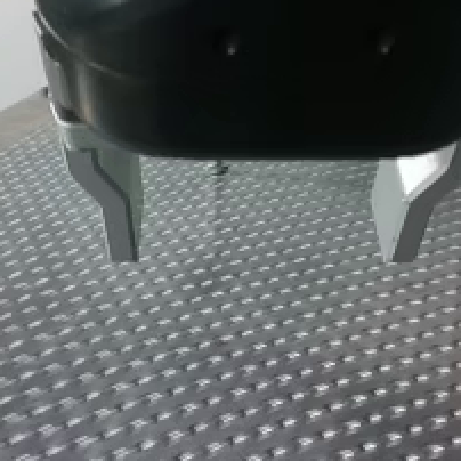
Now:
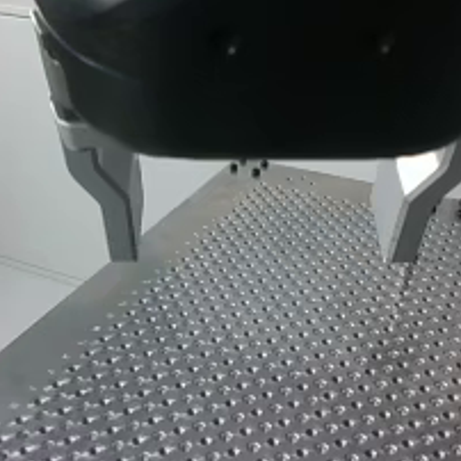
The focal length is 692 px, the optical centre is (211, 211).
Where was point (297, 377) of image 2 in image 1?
[46, 296]
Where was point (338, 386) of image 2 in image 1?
[92, 303]
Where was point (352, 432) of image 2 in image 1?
[91, 351]
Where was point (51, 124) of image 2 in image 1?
out of view
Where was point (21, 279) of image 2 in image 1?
out of view
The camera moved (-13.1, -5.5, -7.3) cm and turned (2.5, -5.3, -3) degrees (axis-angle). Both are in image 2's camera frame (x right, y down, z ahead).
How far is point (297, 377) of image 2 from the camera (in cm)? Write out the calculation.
Same point in image 1: (46, 296)
Lens distortion: small
Without the rotation = (46, 296) rotated by (-2.5, 5.3, 3) degrees = (107, 318)
Shift in x = 107 − 297 = -190 px
Pixels from centre = 107 − 211 = -104 px
Depth = (focal length × move right − pixels from centre × move ahead) / shift = (692 × (-13.1) − (-104) × (-7.3)) / (-190) = (-9065.2 − 759.2) / (-190) = -9824.4 / (-190) = 51.7 cm
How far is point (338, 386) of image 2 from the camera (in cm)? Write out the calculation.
Same point in image 1: (92, 303)
Lens distortion: small
Without the rotation = (92, 303) rotated by (-2.5, 5.3, 3) degrees = (151, 328)
Shift in x = 151 − 338 = -187 px
Pixels from centre = 151 − 211 = -60 px
Depth = (focal length × move right − pixels from centre × move ahead) / shift = (692 × (-13.1) − (-60) × (-7.3)) / (-187) = (-9065.2 − 438) / (-187) = -9503.2 / (-187) = 50.8 cm
